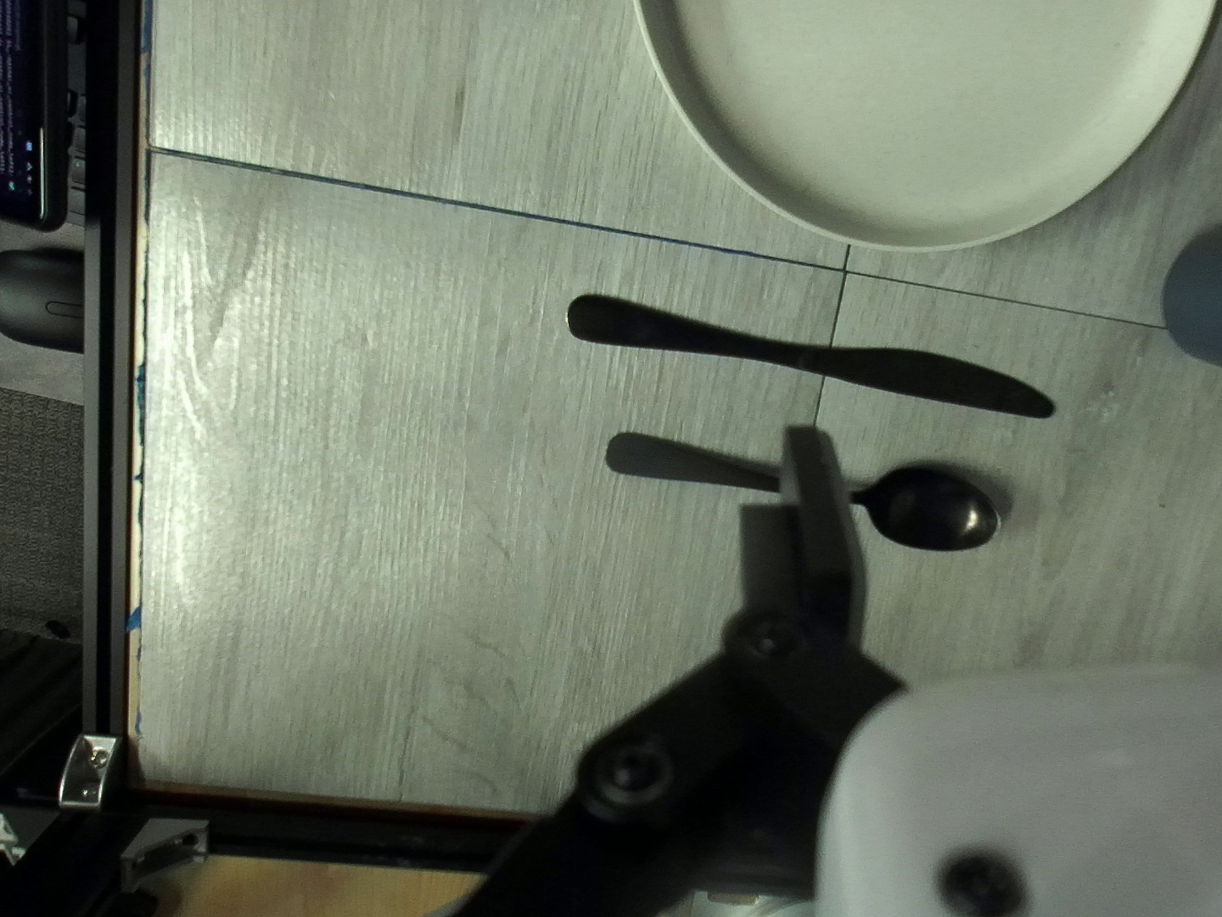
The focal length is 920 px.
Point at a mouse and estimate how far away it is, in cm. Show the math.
Location: (30, 299)
Endpoints: (30, 249), (30, 345)
Span in pixels = 345 - 249 = 96 px
Real span ≈ 8.7 cm
Depth = focal length * real span / span in pixels = 920 * 8.7 / 96 = 83.4 cm
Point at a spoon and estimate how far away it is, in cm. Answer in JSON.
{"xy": [934, 508], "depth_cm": 45.7}
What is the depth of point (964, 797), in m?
0.074
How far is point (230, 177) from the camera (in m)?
0.389
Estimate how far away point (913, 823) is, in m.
0.073
